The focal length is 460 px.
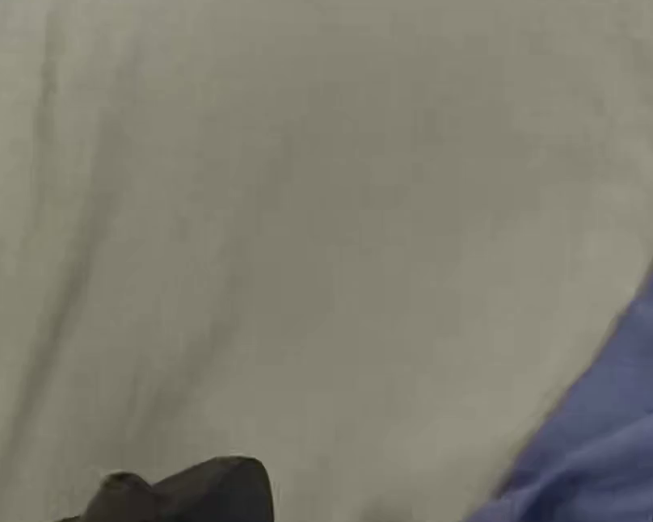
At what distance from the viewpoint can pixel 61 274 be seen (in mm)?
202

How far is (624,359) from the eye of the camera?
0.478 ft

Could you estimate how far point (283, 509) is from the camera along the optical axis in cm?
14.6

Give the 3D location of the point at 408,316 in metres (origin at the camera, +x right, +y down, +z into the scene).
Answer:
(0.030, 0.021, 0.171)

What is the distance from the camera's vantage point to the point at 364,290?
178 mm

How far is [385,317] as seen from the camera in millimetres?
172

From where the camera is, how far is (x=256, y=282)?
7.37 inches

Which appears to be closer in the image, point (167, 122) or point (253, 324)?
point (253, 324)

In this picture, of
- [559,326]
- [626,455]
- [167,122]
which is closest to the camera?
[626,455]

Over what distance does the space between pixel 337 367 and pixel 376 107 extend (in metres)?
0.13

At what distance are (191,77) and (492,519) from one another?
26.6cm

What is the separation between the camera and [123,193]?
221mm

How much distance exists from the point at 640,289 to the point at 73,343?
245 millimetres

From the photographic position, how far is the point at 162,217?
21.0cm

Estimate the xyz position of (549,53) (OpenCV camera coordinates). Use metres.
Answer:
(0.125, -0.126, 0.232)

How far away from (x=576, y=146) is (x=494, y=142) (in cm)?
4.3

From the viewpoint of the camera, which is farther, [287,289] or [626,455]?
[287,289]

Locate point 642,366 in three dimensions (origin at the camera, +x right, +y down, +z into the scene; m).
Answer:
(0.117, 0.042, 0.142)

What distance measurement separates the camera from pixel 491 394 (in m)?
0.15

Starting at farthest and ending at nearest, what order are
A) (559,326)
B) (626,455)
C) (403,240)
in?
(403,240) > (559,326) > (626,455)

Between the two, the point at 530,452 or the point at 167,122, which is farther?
the point at 167,122

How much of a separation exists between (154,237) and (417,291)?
12.0 centimetres

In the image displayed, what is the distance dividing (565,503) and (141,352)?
16.9 cm
